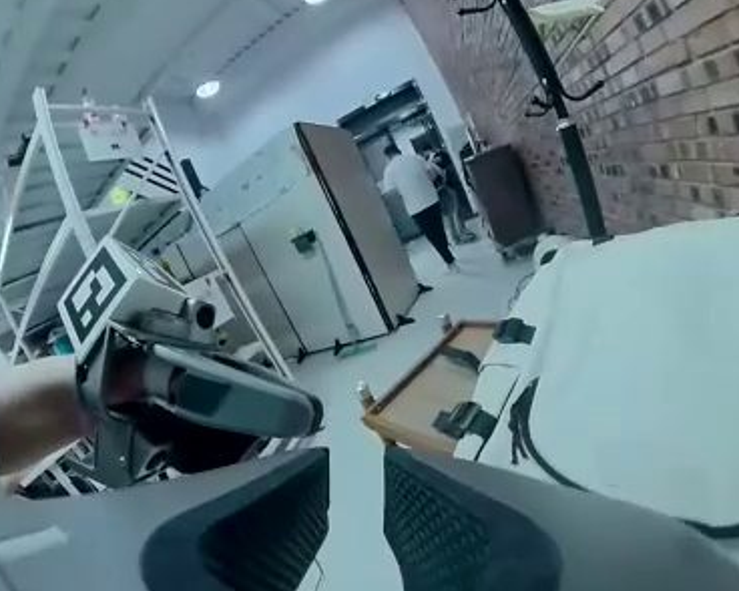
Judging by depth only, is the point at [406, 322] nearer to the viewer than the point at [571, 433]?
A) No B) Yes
A
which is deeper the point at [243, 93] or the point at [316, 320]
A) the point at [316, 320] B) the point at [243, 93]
B
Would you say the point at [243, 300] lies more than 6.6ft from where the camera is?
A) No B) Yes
A
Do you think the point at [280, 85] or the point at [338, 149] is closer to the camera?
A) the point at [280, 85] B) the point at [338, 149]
B
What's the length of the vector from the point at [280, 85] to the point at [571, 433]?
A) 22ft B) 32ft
A
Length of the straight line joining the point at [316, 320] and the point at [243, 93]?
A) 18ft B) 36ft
A
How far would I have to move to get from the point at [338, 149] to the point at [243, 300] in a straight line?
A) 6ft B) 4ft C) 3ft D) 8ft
A
